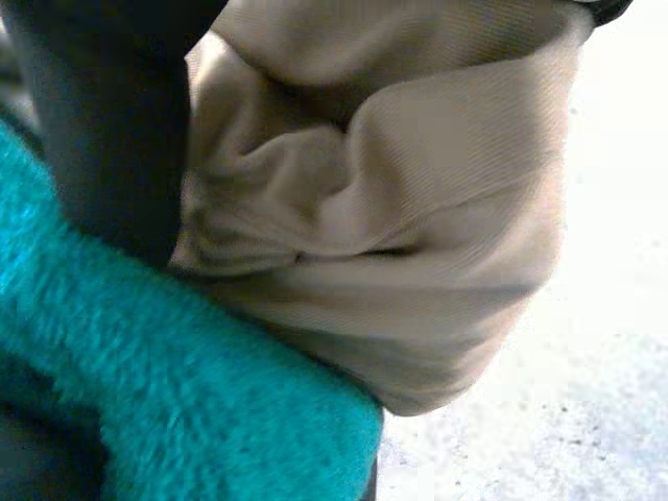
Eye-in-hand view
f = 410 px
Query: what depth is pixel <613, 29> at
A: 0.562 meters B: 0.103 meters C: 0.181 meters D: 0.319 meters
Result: A: 0.562 meters
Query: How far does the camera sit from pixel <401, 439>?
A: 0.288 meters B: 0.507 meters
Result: B: 0.507 meters
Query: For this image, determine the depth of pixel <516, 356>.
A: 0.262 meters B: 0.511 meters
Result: B: 0.511 meters
